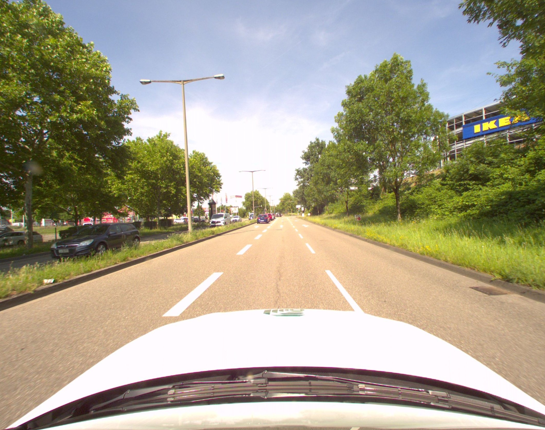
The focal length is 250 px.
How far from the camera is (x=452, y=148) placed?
2571 centimetres

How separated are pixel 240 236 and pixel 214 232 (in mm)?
1982

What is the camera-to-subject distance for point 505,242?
6901mm

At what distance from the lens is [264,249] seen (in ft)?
36.7

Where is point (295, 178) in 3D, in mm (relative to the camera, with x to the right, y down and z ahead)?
(6609, -10064, 70423)

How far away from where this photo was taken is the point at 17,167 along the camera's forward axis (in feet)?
52.7

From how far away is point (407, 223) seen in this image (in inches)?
668

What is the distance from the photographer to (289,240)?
14459 millimetres

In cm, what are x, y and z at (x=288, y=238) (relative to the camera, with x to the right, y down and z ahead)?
(103, 144, 1539)

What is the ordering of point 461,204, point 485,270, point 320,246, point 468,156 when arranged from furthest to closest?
point 468,156, point 461,204, point 320,246, point 485,270

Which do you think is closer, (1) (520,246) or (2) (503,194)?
(1) (520,246)

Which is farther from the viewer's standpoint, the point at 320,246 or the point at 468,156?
the point at 468,156

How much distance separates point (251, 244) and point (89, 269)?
7.38 meters

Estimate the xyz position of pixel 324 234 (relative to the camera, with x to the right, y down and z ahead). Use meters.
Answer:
(3.76, 1.35, 17.95)

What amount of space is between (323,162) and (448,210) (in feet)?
57.0

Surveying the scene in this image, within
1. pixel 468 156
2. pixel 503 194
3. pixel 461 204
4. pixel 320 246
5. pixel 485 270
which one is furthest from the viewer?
pixel 468 156

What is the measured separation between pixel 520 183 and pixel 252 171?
4081cm

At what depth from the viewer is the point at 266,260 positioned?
8546mm

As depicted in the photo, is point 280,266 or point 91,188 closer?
point 280,266

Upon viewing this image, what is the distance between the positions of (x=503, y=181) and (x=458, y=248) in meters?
12.4

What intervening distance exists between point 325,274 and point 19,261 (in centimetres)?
1439

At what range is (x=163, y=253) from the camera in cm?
1011

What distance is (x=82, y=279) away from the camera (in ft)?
20.0
